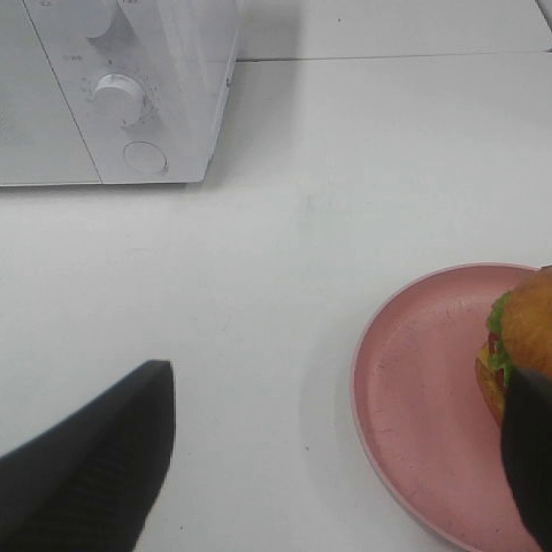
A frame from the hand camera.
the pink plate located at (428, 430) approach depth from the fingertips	200 mm
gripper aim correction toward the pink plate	Right 57 mm / down 163 mm
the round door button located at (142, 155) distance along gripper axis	402 mm
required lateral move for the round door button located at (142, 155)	Left
